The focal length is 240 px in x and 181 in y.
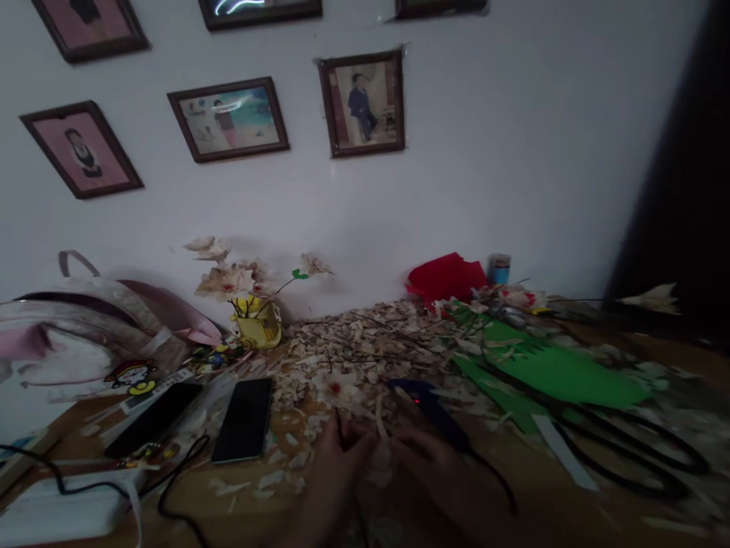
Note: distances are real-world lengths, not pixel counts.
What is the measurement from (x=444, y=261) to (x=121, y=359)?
0.751m

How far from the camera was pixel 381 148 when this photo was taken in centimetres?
50.6

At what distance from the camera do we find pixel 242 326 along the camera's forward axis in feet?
1.703

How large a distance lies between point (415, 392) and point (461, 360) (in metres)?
0.170

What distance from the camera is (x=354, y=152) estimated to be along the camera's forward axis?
0.495 m

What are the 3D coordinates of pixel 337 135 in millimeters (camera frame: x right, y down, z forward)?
(-58, -375, 475)

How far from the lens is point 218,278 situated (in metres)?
0.324

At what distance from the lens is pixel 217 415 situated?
0.367 meters

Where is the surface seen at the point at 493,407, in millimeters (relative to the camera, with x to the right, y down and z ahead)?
(187, 267, 403)

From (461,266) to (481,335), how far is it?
0.768ft

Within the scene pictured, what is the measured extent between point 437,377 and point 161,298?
67.5 cm

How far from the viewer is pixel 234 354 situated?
491 millimetres

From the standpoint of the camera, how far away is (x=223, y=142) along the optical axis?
431mm

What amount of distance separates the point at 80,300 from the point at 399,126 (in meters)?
0.834

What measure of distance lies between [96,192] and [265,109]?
43.5 cm

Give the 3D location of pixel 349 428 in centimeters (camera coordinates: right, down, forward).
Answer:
(-2.0, 25.0, 29.4)

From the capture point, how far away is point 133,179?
16.89 inches

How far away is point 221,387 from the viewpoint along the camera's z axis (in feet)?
1.417
